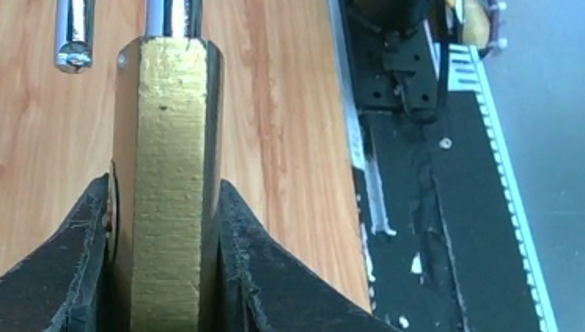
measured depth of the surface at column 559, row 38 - 65.4 centimetres
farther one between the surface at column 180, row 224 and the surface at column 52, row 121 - the surface at column 52, row 121
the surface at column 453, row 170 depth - 55.6 centimetres
